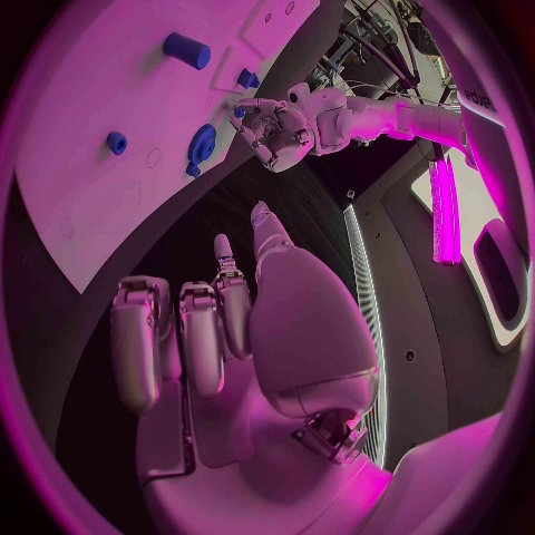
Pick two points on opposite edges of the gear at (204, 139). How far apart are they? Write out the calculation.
Physical size ≈ 5.6 cm
Opposite edges: (194, 162), (211, 127)
Size in the image = √((211 − 194)² + (162 − 127)²) = 39 px
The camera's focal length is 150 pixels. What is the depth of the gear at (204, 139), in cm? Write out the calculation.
Distance = focal length × physical size ÷ size in the image = 150 × 5.6 ÷ 39 = 21.5 cm
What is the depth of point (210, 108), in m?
0.173
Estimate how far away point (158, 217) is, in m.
0.263
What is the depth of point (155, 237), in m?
0.285
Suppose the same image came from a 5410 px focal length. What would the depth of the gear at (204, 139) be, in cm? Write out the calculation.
Distance = focal length × physical size ÷ size in the image = 5410 × 5.6 ÷ 39 = 776.8 cm
